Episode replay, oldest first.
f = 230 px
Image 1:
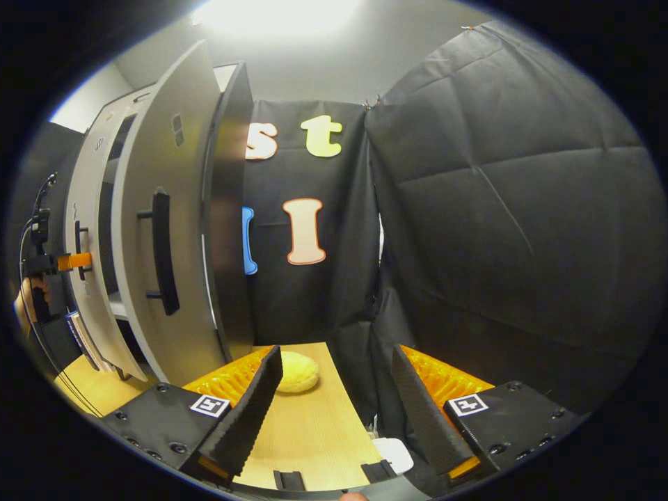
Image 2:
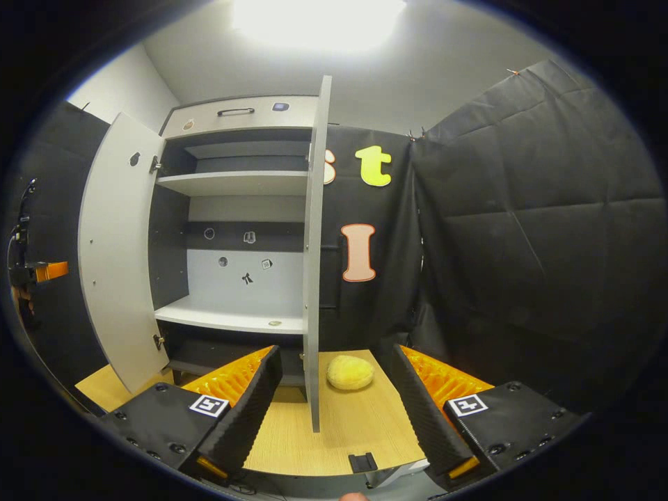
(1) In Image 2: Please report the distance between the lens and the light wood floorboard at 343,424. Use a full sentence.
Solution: Along the camera's viewing axis, the light wood floorboard at 343,424 is 13 centimeters out.
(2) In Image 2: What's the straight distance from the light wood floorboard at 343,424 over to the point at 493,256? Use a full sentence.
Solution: distance from the light wood floorboard at 343,424 to the point at 493,256 is roughly 22 centimeters
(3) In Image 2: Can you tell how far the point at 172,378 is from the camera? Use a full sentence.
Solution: By my estimate, the point at 172,378 is 14 centimeters from the camera.
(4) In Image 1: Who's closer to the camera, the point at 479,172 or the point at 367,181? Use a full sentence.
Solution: Of the two, the point at 479,172 and the point at 367,181, the one nearest the camera is the point at 479,172.
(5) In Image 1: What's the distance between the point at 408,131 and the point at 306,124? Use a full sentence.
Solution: The direct distance between the point at 408,131 and the point at 306,124 works out to 15 centimeters.
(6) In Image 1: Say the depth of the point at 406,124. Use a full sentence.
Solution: From where the picture was taken, the point at 406,124 is about 19 centimeters away.
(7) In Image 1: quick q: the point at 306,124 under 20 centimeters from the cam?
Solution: no
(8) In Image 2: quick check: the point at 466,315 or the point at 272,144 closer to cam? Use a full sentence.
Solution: When the point at 466,315 and the point at 272,144 are compared by distance to the camera, the closer is the point at 272,144.
